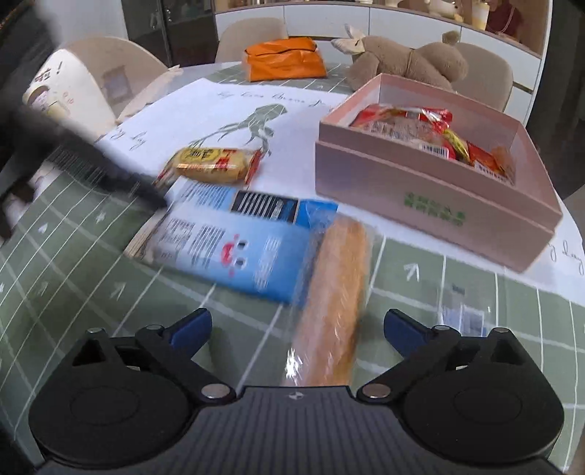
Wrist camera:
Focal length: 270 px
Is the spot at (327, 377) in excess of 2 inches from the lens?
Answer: Yes.
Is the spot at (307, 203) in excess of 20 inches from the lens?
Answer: No.
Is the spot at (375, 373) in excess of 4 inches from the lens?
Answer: Yes.
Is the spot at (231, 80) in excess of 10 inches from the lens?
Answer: Yes.
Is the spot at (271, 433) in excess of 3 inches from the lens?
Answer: No.
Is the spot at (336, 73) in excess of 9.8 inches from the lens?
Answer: Yes.
